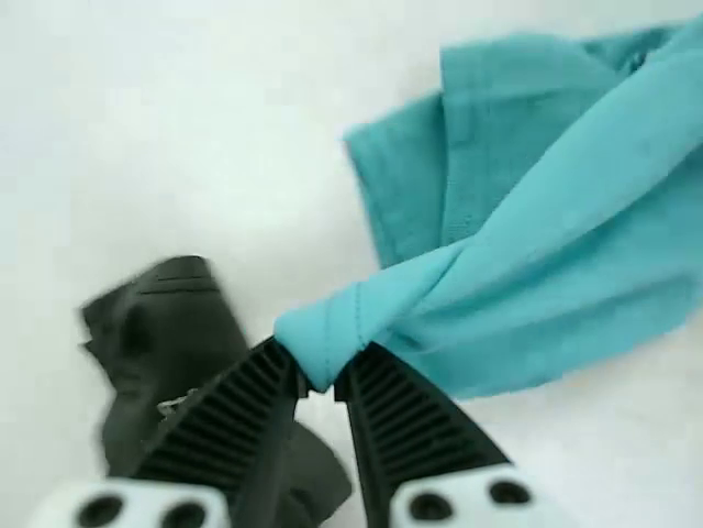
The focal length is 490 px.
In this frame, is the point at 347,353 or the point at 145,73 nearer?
the point at 347,353

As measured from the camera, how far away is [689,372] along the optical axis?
213mm

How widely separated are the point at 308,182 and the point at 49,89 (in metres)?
0.173

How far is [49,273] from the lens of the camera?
0.314 metres

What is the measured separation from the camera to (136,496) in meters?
0.072

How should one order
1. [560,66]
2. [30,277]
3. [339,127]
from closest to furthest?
1. [560,66]
2. [339,127]
3. [30,277]

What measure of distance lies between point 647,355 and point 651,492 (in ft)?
0.206

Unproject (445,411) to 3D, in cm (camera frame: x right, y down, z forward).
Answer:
(1.8, 2.8, 9.6)

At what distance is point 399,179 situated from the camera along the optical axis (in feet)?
0.745

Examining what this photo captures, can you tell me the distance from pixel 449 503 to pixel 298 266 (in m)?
0.197

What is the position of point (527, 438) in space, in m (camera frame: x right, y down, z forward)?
(0.084, 0.082, 0.237)

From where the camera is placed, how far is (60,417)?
0.326 metres

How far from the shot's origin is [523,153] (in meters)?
0.209

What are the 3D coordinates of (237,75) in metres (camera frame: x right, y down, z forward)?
(-0.058, -0.098, 0.257)

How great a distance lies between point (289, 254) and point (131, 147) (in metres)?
0.112

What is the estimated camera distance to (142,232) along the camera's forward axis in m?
0.288

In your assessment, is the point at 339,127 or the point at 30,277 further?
the point at 30,277

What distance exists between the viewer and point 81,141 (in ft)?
0.959

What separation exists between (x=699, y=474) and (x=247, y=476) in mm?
223

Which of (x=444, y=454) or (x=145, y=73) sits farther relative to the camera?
(x=145, y=73)

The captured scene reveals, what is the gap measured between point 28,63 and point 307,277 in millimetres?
216

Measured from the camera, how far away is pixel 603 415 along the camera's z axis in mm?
225

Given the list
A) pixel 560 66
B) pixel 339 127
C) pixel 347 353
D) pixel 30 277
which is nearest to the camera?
pixel 347 353
